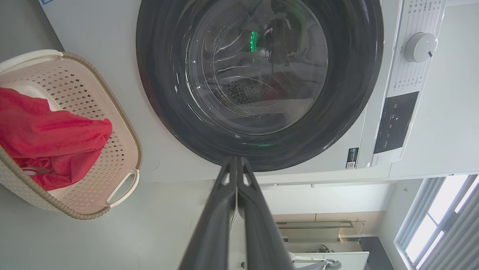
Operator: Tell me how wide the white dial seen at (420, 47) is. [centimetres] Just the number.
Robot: 5.4
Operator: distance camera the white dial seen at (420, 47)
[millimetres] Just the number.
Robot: 308
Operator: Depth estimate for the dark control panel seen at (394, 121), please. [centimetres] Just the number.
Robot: 38.8
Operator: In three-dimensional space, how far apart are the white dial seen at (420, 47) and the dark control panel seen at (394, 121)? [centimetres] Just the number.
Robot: 15.2
